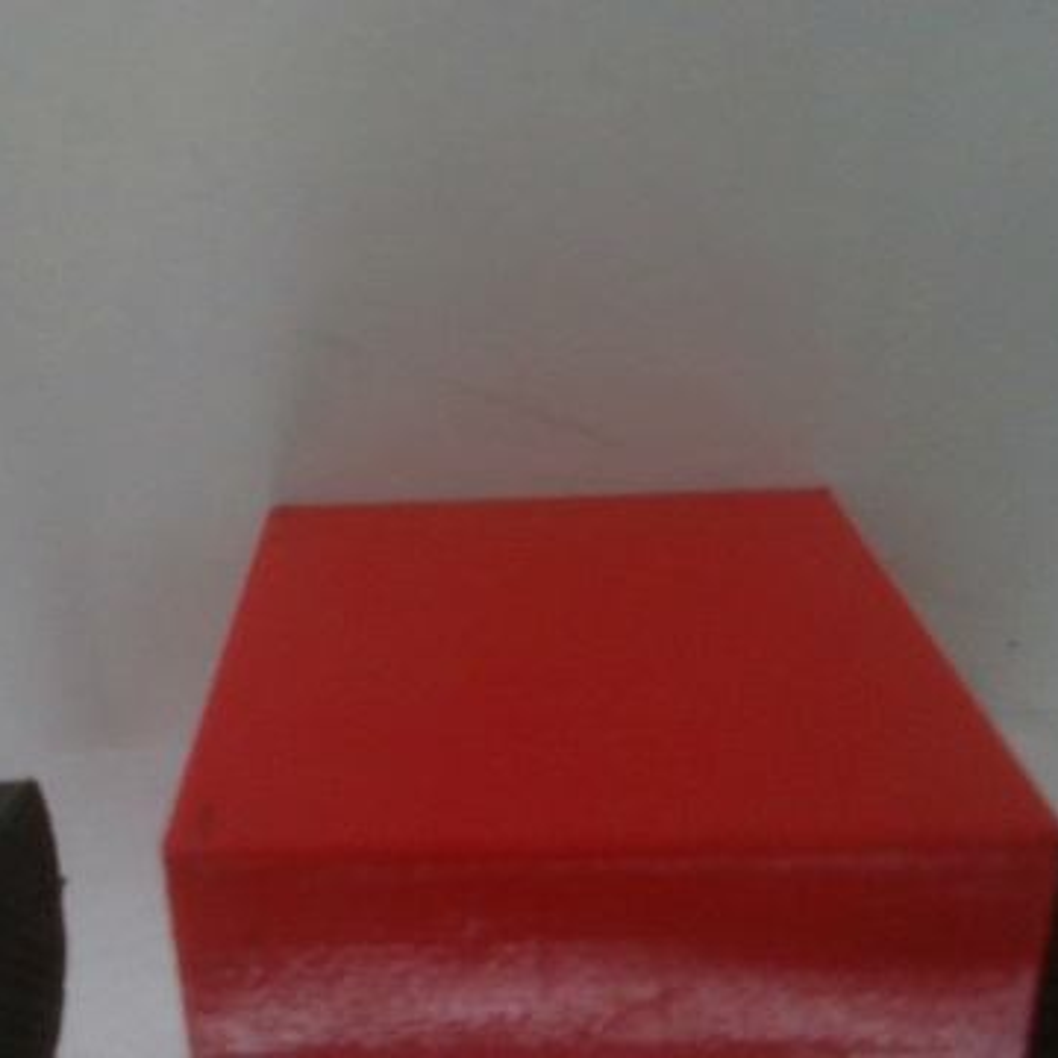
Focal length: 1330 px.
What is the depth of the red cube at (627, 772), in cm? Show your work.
Real span ≈ 5.2 cm
Edges: (186, 772), (1021, 772)
Span in pixels = 1021 - 186 = 835 px
Distance from the camera = focal length * real span / span in pixels = 1330 * 5.2 / 835 = 8.3 cm
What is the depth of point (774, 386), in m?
0.115
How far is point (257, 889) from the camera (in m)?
0.076
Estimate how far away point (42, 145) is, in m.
0.109
